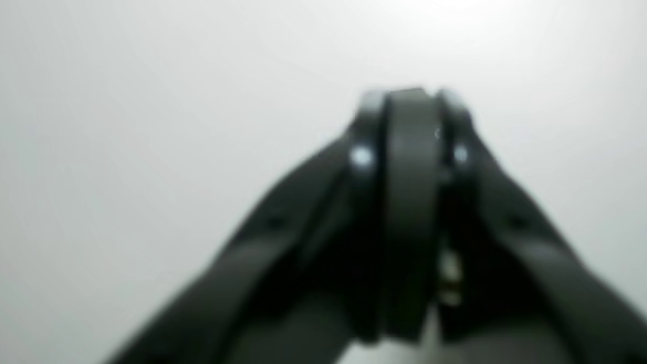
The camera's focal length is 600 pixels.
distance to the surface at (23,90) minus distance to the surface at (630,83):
63 millimeters
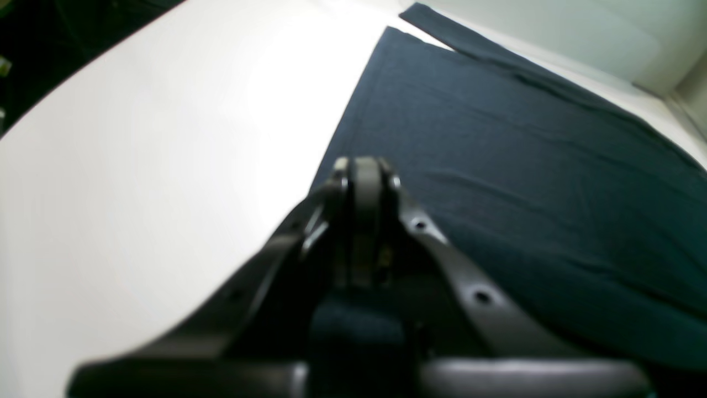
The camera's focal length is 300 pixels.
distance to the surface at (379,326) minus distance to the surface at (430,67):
-279 millimeters
